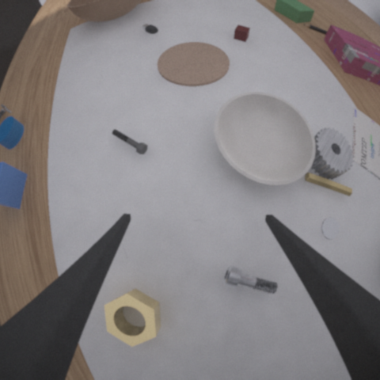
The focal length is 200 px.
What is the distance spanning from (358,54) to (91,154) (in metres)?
0.377

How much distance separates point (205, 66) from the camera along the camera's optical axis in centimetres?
19.8

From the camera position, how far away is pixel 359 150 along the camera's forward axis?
16.7cm

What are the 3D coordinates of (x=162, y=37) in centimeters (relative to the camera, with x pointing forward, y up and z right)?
(22.6, 21.7, -3.7)

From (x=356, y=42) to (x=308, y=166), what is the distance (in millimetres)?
276

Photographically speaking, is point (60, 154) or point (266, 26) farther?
point (266, 26)

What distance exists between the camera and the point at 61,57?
23.6 cm

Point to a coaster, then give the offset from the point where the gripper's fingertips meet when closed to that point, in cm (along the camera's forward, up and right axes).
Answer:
(193, 64), offset (6.4, 16.3, -0.2)

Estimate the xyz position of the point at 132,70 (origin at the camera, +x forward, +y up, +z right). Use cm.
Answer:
(20.8, 14.6, -6.9)

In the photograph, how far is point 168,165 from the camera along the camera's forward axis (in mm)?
171

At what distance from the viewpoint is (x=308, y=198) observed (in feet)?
0.517

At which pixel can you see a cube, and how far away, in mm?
(3, 184), 141 mm

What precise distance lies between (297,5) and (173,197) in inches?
16.01

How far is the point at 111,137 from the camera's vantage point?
0.182m

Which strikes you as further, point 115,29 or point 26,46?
point 26,46

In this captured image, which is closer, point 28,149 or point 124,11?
point 28,149

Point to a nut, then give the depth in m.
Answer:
[124, 326], 0.127 m

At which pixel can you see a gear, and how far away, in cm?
(327,158), 14.4 cm

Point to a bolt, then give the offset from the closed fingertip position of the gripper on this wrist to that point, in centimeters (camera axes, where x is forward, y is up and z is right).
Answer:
(247, 281), offset (-0.4, -4.7, 3.6)

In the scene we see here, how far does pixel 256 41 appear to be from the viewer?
21.7cm

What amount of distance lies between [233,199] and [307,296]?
0.109 m

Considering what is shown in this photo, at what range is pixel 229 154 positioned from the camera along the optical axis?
158 millimetres

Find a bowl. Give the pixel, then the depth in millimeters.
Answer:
(264,138), 170 millimeters
